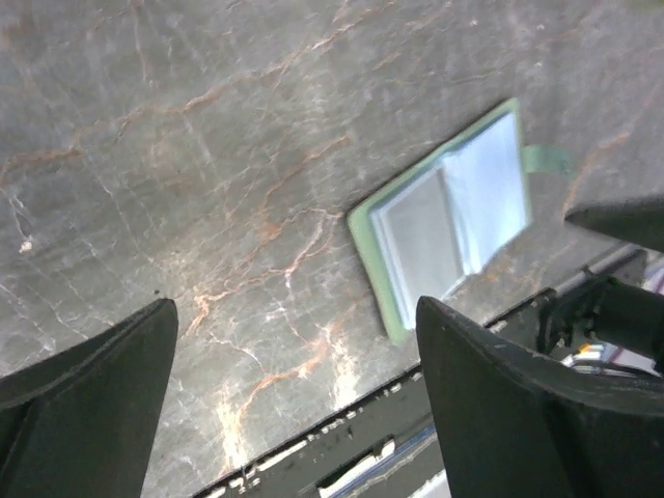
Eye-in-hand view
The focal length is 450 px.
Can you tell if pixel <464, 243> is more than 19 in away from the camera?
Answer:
No
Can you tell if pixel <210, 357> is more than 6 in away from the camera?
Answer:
Yes
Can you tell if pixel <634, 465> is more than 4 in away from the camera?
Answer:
No
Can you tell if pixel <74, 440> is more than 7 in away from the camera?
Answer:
No
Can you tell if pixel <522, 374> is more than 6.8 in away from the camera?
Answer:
No
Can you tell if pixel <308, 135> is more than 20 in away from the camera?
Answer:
No
